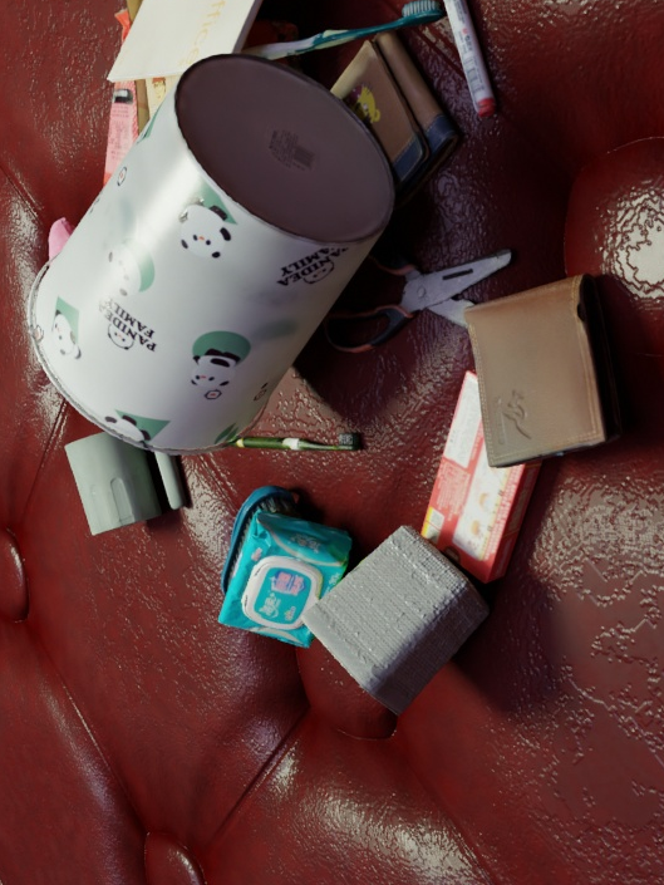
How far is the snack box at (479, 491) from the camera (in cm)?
88.5
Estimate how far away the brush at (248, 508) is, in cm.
110.7
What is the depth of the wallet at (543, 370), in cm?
80.7
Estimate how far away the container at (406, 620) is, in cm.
91.1
